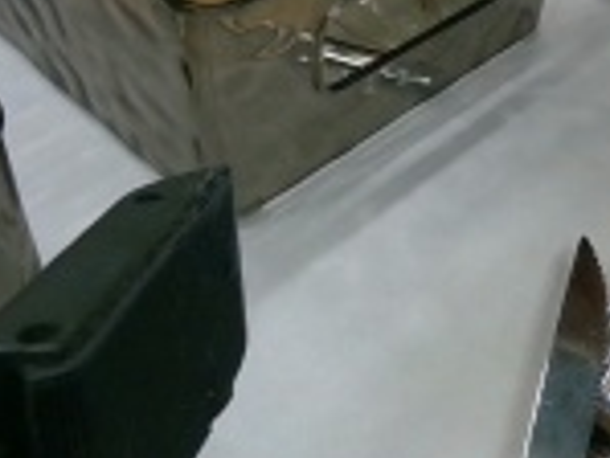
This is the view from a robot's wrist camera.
does the camera sit more than 6 inches from the spot at [382, 374]
Answer yes or no. -> yes
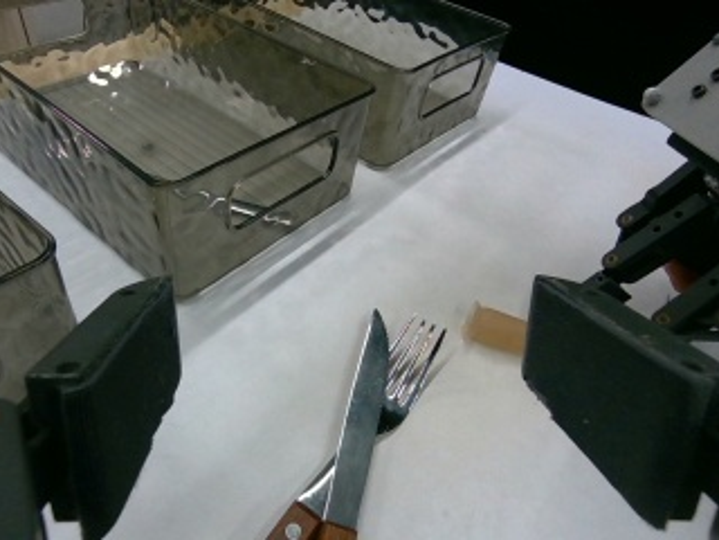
does the camera sit more than 10 inches from the spot at [39, 302]
Answer yes or no. -> no
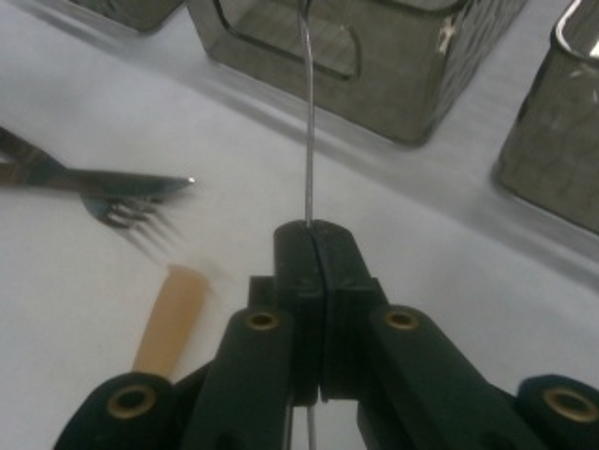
does the camera sit more than 5 inches from the spot at [130, 227]
Answer yes or no. -> yes
